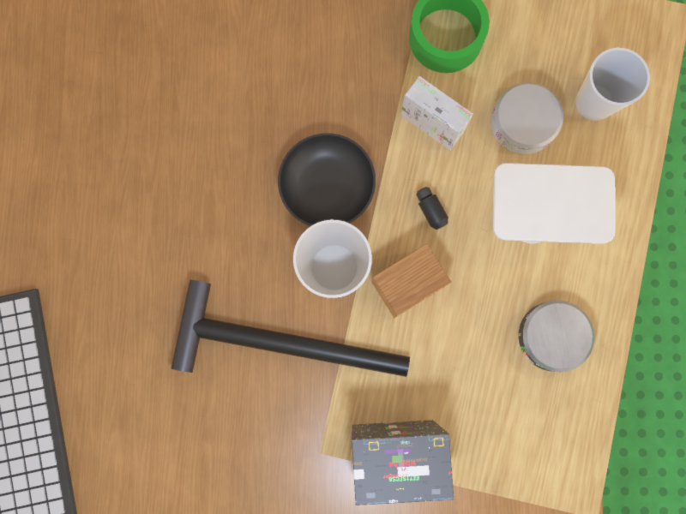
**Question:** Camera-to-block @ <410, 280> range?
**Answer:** 89 cm.

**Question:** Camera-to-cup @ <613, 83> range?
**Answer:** 96 cm.

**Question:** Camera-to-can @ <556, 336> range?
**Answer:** 91 cm.

